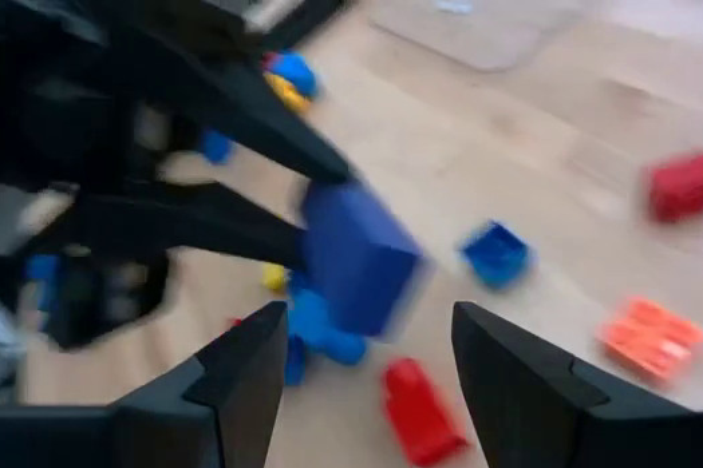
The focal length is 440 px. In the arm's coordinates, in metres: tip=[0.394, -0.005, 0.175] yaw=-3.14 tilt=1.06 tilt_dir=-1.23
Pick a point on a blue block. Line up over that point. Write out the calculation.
Blue block: pixel (360, 249)
Where the gripper would land: (371, 316)
Error right in the image ≈ 0.006 m, after correcting for the viewing angle (in raw pixels, the point is left of the landing spot)
Error up in the image ≈ 0.008 m
Image right, in the arm's axes = (cos(yaw), sin(yaw)) = (cos(-3.14), sin(-3.14)) = (-1.000, -0.002)
Image up, in the arm's axes = (-sin(yaw), cos(yaw)) = (0.002, -1.000)
Move = error right × image right + error up × image up = 0.006 × (-1.000, -0.002) + 0.008 × (0.002, -1.000) = (-0.006, -0.008) m
New position = tip + move = (0.394, -0.005) + (-0.006, -0.008) = (0.388, -0.013) m
Length of the move = √((-0.006)² + (-0.008)²) = 0.010 m
Already lined up (within 0.02 m)? 0.010 < 0.02, so yes
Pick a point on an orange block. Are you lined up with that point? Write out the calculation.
Orange block: pixel (650, 338)
Where the gripper would land: (371, 316)
Error right in the image ≈ 0.074 m
Error up in the image ≈ 0.036 m, after correcting for the viewing angle (in raw pixels, the point is below the landing spot)
Image right, in the arm's axes = (cos(yaw), sin(yaw)) = (cos(-3.14), sin(-3.14)) = (-1.000, -0.002)
Image up, in the arm's axes = (-sin(yaw), cos(yaw)) = (0.002, -1.000)
Move = error right × image right + error up × image up = 0.074 × (-1.000, -0.002) + 0.036 × (0.002, -1.000) = (-0.074, -0.036) m
New position = tip + move = (0.394, -0.005) + (-0.074, -0.036) = (0.320, -0.041) m
Length of the move = √((-0.074)² + (-0.036)²) = 0.082 m
Lined up (within 0.02 m)? 0.082 ≥ 0.02, so no
